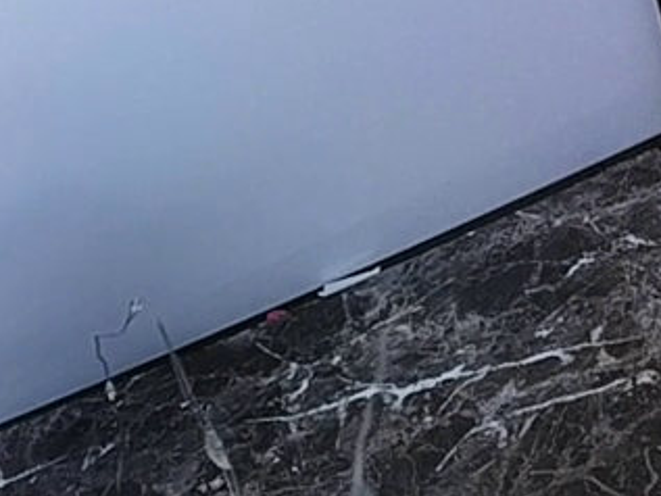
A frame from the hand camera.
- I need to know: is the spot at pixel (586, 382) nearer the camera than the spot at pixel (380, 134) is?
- yes
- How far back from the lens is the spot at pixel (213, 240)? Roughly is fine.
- That's 67 centimetres.
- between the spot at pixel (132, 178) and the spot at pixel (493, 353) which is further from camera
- That would be the spot at pixel (132, 178).
